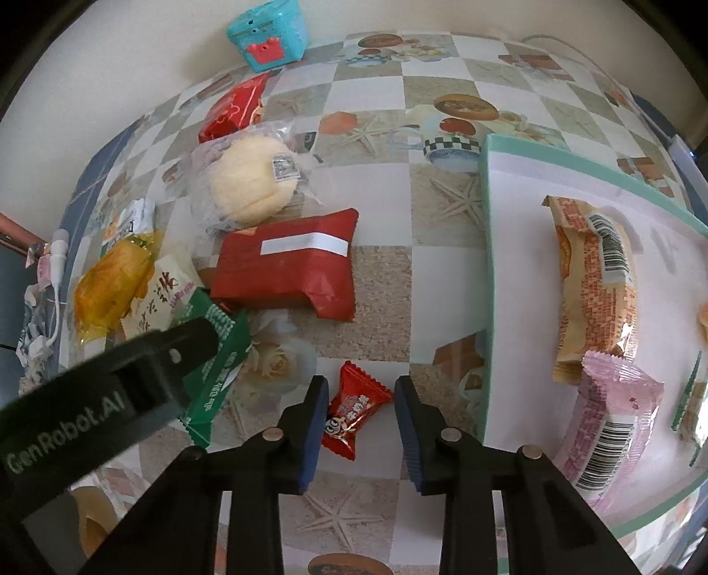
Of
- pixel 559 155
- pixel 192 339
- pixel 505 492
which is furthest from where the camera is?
pixel 559 155

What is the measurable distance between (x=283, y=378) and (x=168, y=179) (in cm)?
23.7

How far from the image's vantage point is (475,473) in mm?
59

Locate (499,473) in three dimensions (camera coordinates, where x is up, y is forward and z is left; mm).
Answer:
(-47, 61, -41)

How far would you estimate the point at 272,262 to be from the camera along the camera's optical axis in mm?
126

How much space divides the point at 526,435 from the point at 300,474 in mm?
113

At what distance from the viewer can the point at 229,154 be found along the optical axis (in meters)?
0.134

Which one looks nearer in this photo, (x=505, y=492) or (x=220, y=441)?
(x=505, y=492)

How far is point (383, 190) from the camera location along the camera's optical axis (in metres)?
0.154

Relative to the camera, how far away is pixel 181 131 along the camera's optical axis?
224mm

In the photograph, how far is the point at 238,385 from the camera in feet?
0.471

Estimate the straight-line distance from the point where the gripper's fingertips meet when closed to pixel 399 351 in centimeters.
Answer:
2.6

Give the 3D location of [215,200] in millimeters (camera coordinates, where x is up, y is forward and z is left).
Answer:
(67, 139, 87)

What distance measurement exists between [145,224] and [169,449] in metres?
0.183

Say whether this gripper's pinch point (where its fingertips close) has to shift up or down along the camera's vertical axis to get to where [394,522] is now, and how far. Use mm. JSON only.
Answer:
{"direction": "down", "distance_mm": 76}

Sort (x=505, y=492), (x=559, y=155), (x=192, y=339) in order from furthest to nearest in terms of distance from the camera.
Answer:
1. (x=559, y=155)
2. (x=192, y=339)
3. (x=505, y=492)

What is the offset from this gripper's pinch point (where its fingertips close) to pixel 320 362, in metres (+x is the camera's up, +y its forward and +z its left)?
(0.010, 0.009, 0.021)

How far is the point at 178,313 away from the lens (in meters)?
0.144

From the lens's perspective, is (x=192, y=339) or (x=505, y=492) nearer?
(x=505, y=492)

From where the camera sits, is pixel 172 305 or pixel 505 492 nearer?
pixel 505 492

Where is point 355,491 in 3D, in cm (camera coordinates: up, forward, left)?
(-9.4, 12.1, 0.2)

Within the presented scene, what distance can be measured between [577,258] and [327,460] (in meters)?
0.163

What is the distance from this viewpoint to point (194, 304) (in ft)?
0.429

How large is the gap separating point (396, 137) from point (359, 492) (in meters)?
0.223

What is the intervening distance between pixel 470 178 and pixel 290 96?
0.190 meters

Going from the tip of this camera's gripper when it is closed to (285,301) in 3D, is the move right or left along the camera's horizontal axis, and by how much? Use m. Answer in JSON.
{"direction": "left", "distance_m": 0.038}

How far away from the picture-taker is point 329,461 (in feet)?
0.415
